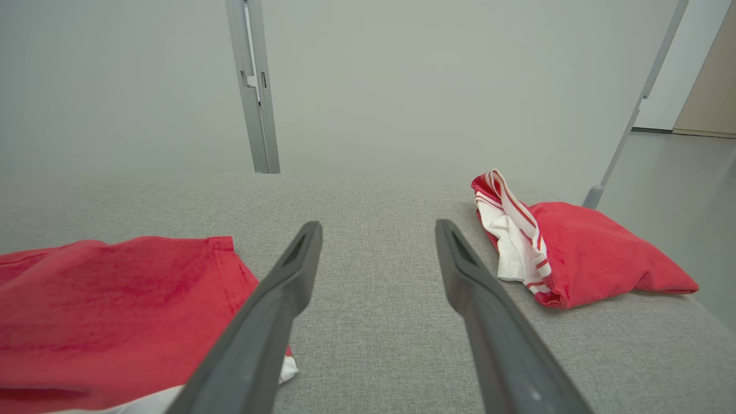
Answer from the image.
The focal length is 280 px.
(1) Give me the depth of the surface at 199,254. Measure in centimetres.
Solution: 25.0
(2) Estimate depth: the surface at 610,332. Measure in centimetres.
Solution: 23.8
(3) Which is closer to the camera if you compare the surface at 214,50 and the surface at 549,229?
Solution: surface at 549,229
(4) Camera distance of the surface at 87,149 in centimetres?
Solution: 78.4
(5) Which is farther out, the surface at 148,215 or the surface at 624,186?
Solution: surface at 624,186
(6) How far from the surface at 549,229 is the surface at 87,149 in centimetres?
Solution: 112.7
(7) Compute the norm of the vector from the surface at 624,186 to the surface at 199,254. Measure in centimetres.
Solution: 259.4
